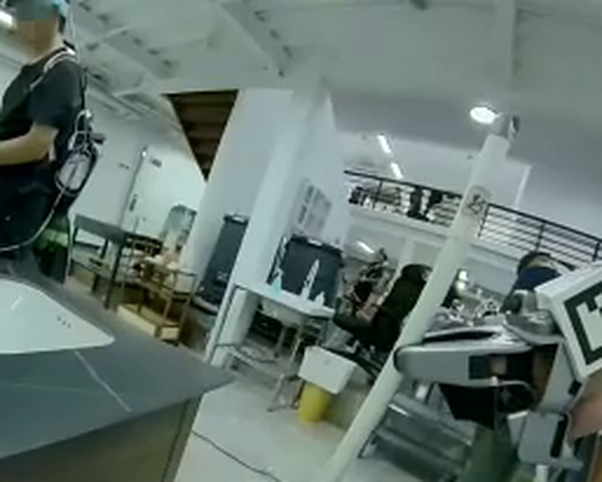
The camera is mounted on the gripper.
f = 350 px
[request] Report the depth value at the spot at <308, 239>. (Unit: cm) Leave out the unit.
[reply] 308.2
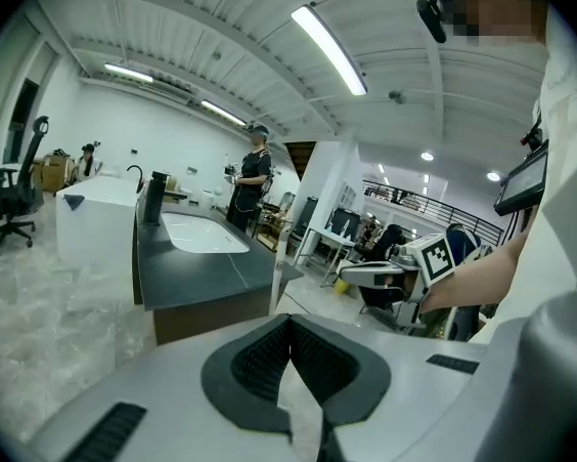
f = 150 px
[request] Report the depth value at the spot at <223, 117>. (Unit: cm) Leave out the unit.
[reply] 361.8
